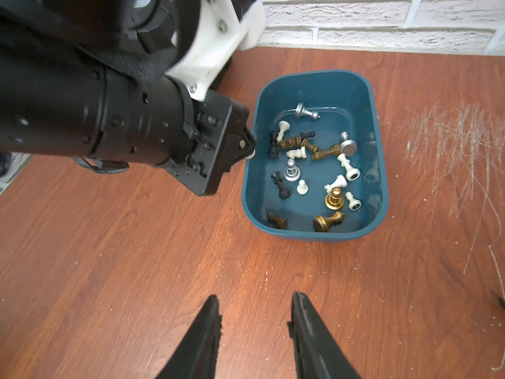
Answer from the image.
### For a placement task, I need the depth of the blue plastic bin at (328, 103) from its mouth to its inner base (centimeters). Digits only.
6.2

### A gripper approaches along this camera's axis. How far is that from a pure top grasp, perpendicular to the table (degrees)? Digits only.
31

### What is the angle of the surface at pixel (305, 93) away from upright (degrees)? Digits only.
7

